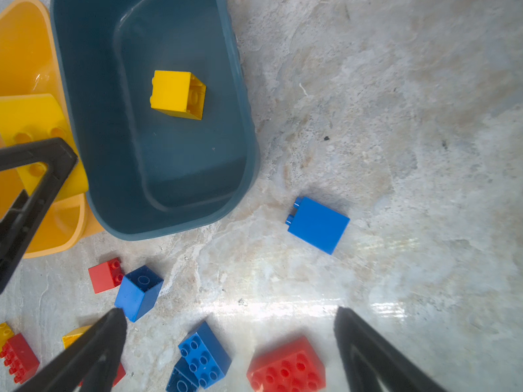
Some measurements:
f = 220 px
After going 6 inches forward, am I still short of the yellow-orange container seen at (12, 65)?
yep
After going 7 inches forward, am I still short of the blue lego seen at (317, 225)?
nope
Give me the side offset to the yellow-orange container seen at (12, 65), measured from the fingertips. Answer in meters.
left: 0.276 meters
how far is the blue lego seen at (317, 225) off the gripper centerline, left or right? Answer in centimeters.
right: 7.2 centimeters
